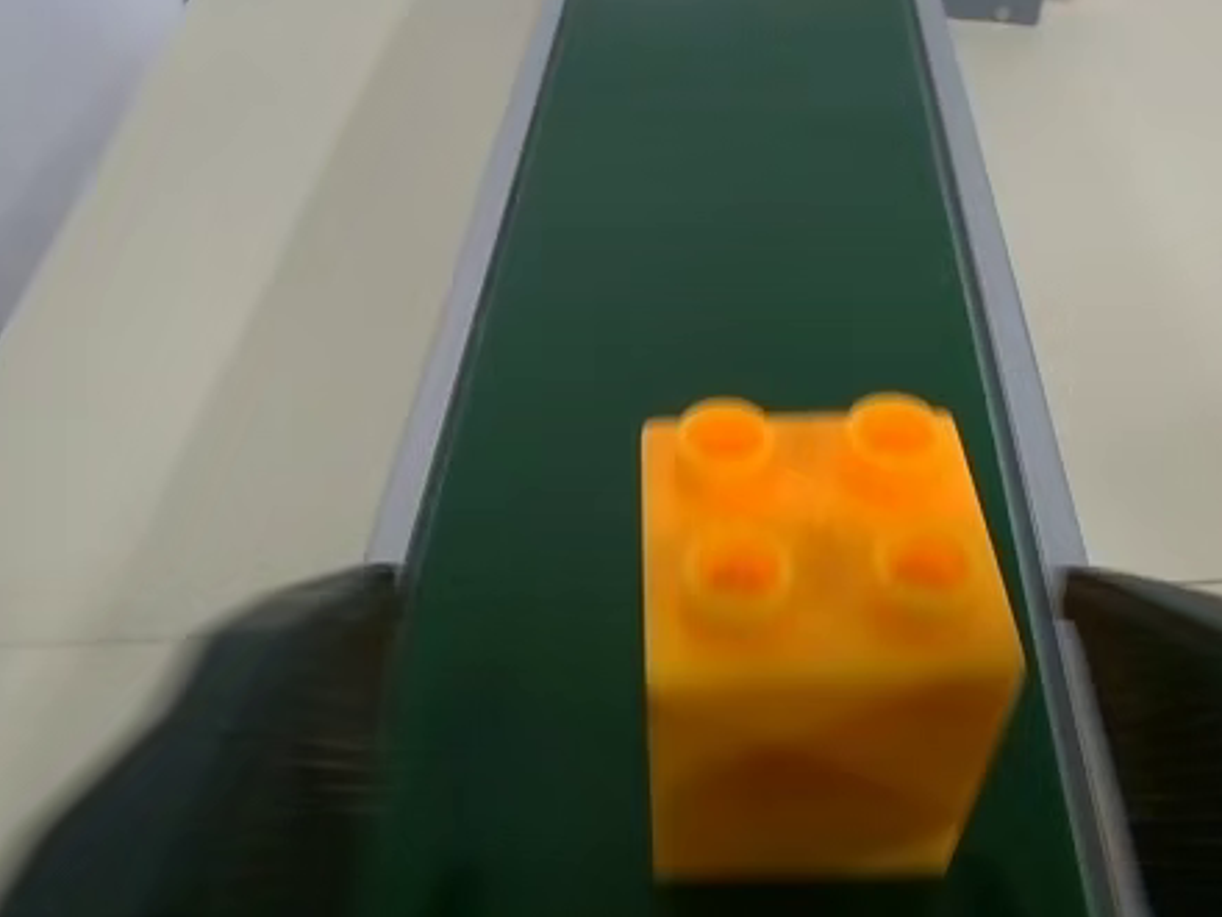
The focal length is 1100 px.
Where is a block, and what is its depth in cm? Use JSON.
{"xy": [820, 643], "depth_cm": 8.6}
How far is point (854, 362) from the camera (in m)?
0.158
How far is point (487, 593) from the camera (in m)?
0.131
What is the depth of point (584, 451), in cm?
14.8
